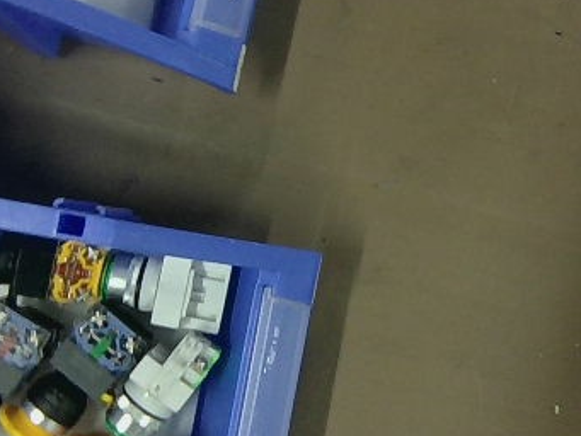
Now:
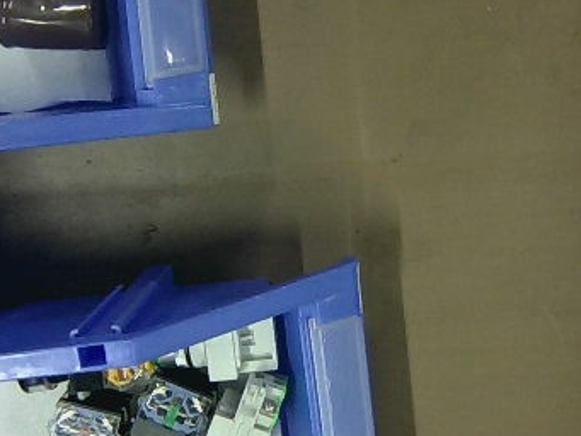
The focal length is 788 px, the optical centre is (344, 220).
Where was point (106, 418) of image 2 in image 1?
[35, 330]
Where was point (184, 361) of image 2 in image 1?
[131, 298]
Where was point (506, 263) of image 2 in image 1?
[450, 310]
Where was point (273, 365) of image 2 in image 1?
[214, 328]
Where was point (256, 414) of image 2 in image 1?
[185, 367]
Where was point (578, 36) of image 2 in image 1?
[562, 127]
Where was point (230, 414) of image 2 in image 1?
[160, 360]
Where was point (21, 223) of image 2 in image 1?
[11, 136]
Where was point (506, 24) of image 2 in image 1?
[505, 98]
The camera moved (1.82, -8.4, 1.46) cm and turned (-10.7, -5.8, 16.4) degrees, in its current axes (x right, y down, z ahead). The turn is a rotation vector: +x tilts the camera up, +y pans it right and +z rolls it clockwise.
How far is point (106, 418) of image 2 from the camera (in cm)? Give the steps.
Match in image 1: (35, 330)
Lens distortion: small
Corrected for the turn = (35, 330) rotated by (10.7, 5.8, -16.4) degrees = (148, 250)
Parallax in y = 250 - 418 = -168 px
Pixels from centre = 250 - 220 = 30 px
Depth = (focal length * move down - pixels from centre * move ahead) / parallax = (788 * (-8.4) - 30 * 1.46) / (-168) = (-6619.2 - 43.8) / (-168) = -6663 / (-168) = 39.7 cm
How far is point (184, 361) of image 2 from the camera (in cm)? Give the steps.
Match in image 1: (131, 298)
Lens distortion: small
Corrected for the turn = (131, 298) rotated by (10.7, 5.8, -16.4) degrees = (224, 196)
Parallax in y = 196 - 361 = -165 px
Pixels from centre = 196 - 220 = -24 px
Depth = (focal length * move down - pixels from centre * move ahead) / parallax = (788 * (-8.4) - (-24) * 1.46) / (-165) = (-6619.2 - (-35.04)) / (-165) = -6584.16 / (-165) = 39.9 cm
